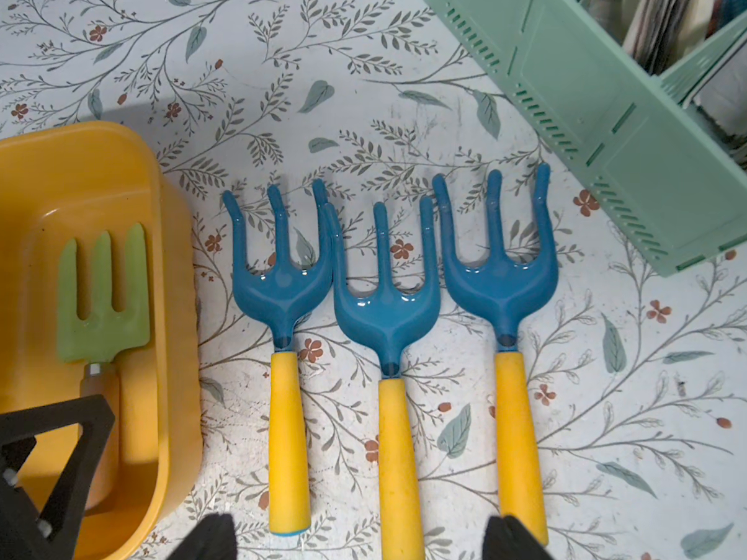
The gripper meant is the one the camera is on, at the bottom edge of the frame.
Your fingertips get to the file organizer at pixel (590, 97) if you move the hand 12.9cm to the right, 7.8cm up and 20.4cm forward.
